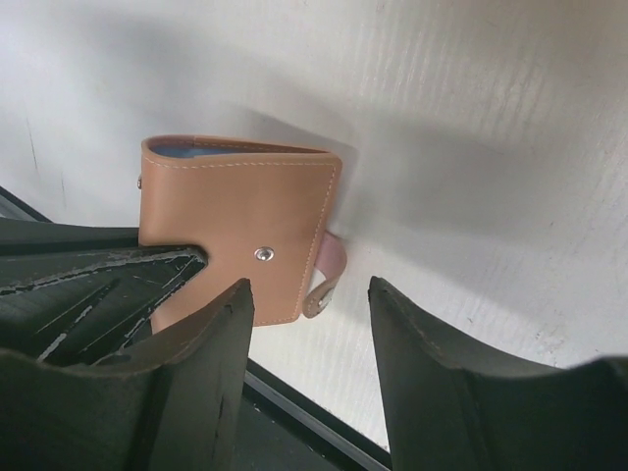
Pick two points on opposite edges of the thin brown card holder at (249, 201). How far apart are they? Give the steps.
Physical span ~ 7.7 cm
Opposite edges: (139, 234), (325, 225)
Span in the image = sqrt((325 - 139)**2 + (234 - 225)**2) = 186 px
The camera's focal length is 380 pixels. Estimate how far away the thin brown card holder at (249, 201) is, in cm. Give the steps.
Depth = focal length * physical span / span in the image = 380 * 7.7 / 186 = 15.7 cm
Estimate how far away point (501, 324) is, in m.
0.155
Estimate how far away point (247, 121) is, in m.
0.190
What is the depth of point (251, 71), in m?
0.179
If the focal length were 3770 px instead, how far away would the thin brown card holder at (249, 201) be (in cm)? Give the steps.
Depth = focal length * physical span / span in the image = 3770 * 7.7 / 186 = 156.1 cm
